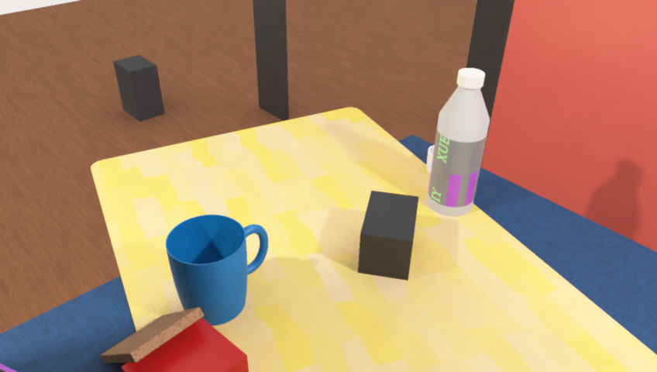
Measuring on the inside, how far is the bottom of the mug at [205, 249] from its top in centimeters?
8.5
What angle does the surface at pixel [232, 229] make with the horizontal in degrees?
89
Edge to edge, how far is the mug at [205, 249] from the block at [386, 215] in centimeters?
9.9
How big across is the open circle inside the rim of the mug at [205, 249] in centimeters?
7.4
